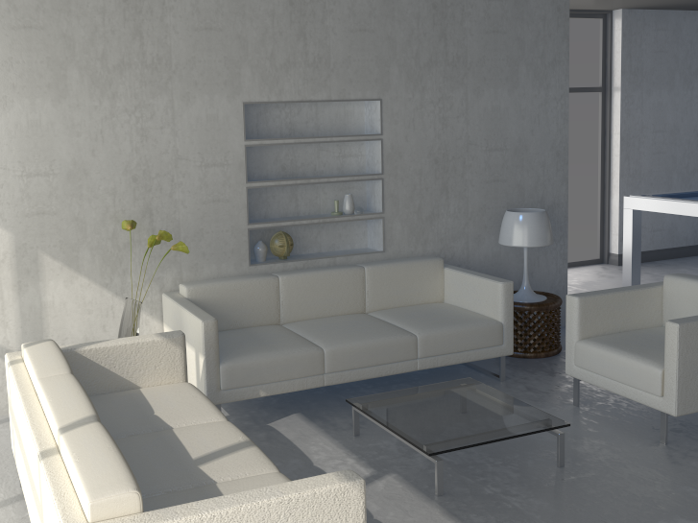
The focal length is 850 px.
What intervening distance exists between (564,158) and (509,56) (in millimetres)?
856

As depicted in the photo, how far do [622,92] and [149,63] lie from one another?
530 cm

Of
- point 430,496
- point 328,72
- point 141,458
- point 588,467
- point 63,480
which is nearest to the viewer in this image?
point 63,480

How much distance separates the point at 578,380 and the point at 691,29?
548 cm

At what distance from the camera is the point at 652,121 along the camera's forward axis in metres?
8.60

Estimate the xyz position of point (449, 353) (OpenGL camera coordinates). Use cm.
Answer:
(56, -52, -486)

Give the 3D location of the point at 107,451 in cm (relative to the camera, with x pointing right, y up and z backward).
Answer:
(-68, -54, -240)

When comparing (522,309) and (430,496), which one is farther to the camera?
(522,309)

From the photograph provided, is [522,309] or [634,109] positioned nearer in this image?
[522,309]

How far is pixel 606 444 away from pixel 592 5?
16.4 feet

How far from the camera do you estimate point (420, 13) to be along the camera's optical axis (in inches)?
213

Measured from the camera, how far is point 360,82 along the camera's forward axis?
5.30 metres

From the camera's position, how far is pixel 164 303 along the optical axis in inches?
191

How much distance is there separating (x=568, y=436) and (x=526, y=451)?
0.99ft

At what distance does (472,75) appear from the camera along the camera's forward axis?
5661mm

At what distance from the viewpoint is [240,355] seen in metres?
4.35

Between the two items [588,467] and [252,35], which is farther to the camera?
[252,35]

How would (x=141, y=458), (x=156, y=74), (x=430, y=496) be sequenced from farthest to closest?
(x=156, y=74)
(x=430, y=496)
(x=141, y=458)

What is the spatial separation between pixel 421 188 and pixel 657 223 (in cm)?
415

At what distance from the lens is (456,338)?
15.9 feet

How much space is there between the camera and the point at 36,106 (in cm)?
446

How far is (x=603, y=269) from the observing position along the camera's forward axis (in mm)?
8490

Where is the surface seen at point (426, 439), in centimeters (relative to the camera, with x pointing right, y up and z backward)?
(33, -76, -370)
